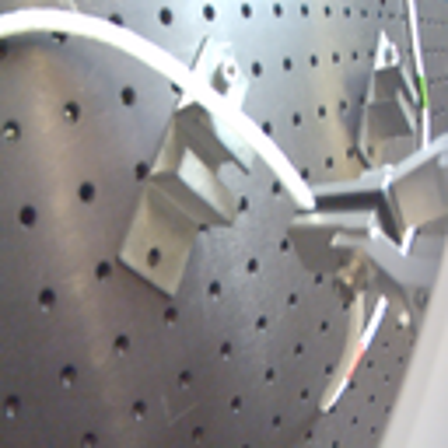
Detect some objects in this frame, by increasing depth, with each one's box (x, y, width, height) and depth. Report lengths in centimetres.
metal bracket: [119, 38, 137, 256]; 13.9 cm
metal bracket: [357, 32, 63, 132]; 23.0 cm

